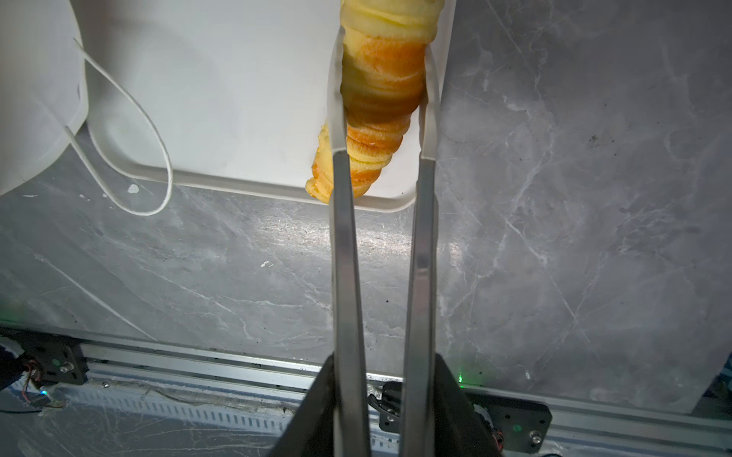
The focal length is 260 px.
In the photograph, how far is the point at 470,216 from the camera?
23.9 centimetres

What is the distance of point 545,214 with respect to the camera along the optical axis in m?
0.23

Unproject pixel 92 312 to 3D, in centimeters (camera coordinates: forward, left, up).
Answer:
(32.4, 36.6, -10.9)

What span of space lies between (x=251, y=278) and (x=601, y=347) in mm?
385

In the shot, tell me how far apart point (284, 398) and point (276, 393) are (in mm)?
12

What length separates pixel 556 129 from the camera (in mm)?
209

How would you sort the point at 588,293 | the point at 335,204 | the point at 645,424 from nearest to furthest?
the point at 335,204 → the point at 588,293 → the point at 645,424

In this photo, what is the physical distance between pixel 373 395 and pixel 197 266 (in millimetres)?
248

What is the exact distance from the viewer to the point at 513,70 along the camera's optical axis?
198mm

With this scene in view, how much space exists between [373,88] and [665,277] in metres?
0.32

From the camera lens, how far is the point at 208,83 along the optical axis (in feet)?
0.71

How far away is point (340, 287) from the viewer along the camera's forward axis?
0.08 metres

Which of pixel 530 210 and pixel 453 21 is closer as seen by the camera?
pixel 453 21

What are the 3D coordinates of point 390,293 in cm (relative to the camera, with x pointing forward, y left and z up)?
(27.4, -0.9, -7.2)

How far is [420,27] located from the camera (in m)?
0.12

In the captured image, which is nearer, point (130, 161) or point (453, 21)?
point (453, 21)

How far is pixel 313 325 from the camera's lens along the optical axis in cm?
29.9
